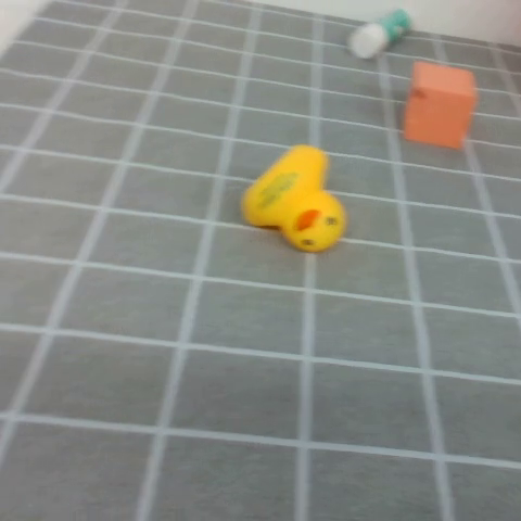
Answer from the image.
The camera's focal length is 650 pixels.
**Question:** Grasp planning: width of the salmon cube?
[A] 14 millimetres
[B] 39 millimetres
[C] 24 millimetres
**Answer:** B

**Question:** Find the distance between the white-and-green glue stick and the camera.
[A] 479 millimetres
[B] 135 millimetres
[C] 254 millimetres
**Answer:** A

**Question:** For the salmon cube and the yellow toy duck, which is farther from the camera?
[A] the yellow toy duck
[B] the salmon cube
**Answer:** B

